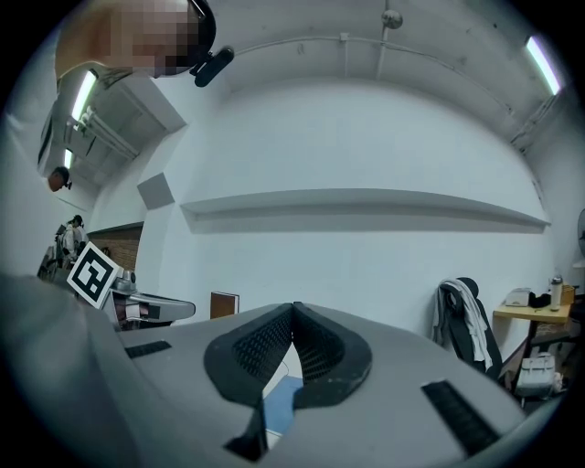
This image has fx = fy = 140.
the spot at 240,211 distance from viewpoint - 0.794 m.
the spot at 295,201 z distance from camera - 0.692 m.
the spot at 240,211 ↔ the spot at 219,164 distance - 0.317 m.
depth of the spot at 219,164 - 0.726 m.
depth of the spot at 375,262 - 0.606 m.
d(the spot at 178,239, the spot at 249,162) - 0.635 m.
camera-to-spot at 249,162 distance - 0.686 m.
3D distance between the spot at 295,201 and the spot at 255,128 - 0.606 m.
